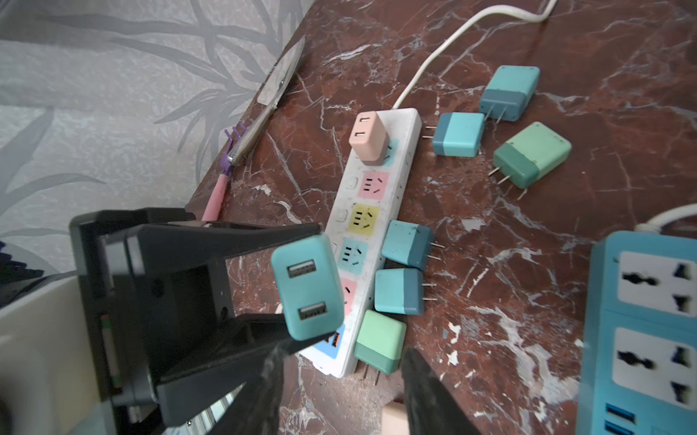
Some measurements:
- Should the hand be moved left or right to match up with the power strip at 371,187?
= right
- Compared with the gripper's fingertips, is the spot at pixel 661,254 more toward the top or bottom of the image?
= top
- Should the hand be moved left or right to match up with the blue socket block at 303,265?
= left
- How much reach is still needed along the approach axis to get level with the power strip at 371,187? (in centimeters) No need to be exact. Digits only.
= 22
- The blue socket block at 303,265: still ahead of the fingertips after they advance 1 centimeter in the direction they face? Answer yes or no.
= yes
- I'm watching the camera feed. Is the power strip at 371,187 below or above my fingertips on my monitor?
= above
